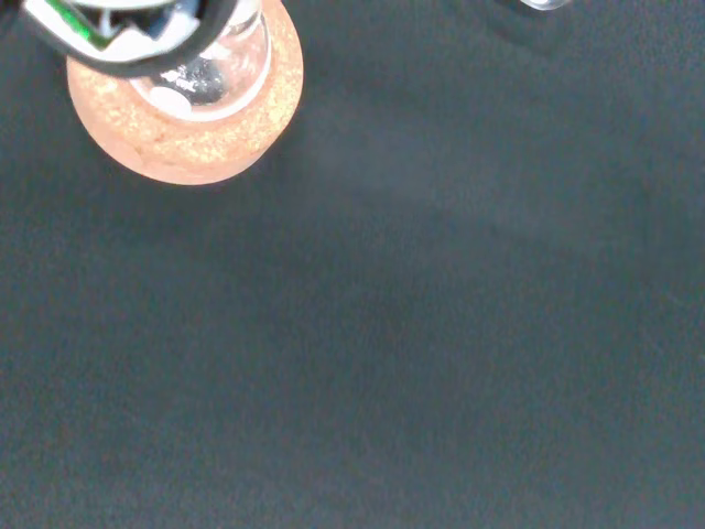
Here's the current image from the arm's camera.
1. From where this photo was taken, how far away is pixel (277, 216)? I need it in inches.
10.5
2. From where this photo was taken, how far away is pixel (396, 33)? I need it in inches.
11.7
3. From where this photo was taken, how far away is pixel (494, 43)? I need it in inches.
12.5
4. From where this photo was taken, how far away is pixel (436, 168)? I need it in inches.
11.7
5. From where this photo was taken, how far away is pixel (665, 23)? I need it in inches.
14.4
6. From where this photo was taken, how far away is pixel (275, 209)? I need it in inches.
10.5
